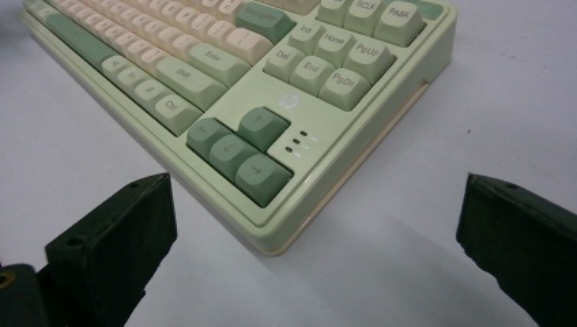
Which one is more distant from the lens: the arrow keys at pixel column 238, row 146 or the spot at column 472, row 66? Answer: spot at column 472, row 66
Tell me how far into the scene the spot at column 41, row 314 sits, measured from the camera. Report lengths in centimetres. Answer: 4.7
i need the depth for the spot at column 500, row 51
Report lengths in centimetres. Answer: 16.9
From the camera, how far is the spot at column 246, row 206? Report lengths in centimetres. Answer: 12.0
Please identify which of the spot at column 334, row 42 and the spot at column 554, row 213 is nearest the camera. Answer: spot at column 554, row 213
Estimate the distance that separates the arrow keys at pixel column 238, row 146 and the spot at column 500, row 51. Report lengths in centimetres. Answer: 16.0
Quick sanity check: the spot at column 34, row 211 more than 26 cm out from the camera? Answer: No
